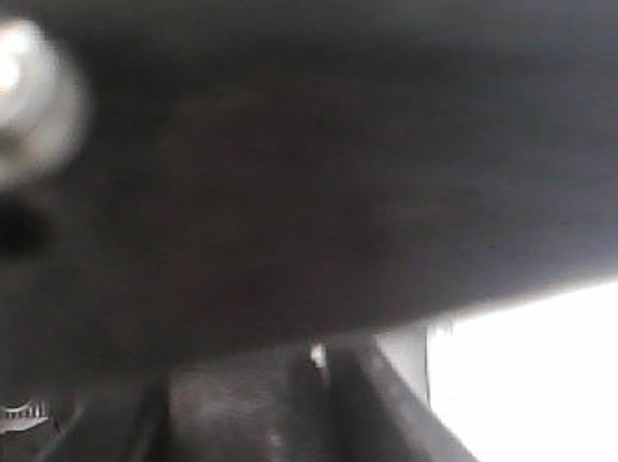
Farther one, pixel [234, 54] or pixel [247, 436]?
pixel [234, 54]
How far apart are pixel [41, 297] and pixel [210, 2] in real space, point to point in centimetres?
5
Let me know the depth of pixel [41, 297]. Measure in centimetres.
12
If I'm looking through this camera, how far away is pixel [210, 2] in centimetres?
14
